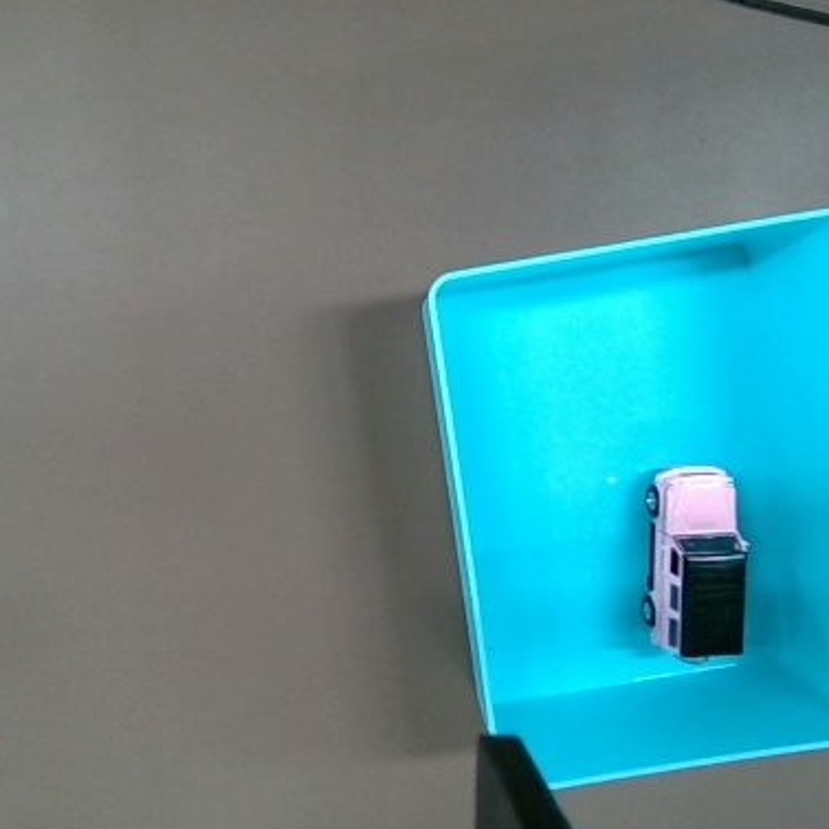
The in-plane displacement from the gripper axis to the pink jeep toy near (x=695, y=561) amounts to 26.2 cm right and 5.4 cm down.
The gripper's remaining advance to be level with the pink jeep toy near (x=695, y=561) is 34.8 cm.
